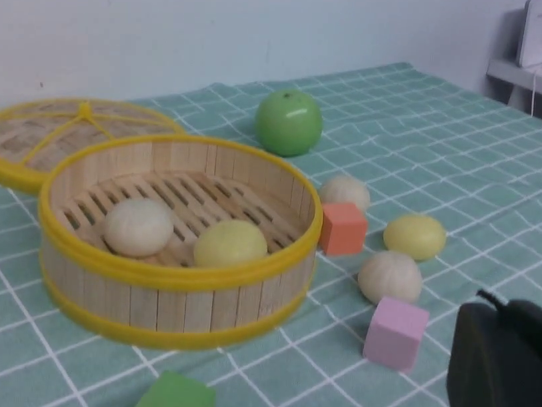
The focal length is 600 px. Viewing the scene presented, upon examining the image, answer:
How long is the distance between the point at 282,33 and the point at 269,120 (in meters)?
0.264

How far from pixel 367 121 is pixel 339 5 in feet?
0.692

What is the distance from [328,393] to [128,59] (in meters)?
0.512

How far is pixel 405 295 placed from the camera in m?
0.470

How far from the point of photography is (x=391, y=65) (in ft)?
3.620

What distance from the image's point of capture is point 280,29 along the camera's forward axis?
881 millimetres

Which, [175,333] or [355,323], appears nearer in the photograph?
[175,333]

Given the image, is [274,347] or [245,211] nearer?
[274,347]

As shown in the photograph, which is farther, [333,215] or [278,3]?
[278,3]

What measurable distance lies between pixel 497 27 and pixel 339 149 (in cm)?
70.7

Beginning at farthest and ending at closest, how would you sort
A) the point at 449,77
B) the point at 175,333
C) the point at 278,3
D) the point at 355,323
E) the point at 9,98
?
the point at 449,77 > the point at 278,3 > the point at 9,98 > the point at 355,323 > the point at 175,333

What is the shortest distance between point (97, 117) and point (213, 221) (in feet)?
0.798

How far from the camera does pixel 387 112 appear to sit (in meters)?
0.897

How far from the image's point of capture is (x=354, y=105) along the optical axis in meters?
0.906

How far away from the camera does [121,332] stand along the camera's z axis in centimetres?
40.0

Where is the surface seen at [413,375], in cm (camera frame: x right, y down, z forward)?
(9.7, 11.7, 41.5)

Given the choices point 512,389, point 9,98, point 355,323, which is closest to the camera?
point 512,389

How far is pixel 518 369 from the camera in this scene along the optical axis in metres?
0.093

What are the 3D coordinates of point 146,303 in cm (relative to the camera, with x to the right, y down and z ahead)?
(-8.0, 6.5, 38.7)

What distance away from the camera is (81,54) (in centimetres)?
70.1

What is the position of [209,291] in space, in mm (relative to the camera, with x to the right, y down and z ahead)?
(-40, 57, 388)

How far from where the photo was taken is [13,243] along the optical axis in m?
0.474

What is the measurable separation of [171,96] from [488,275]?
47.0 centimetres
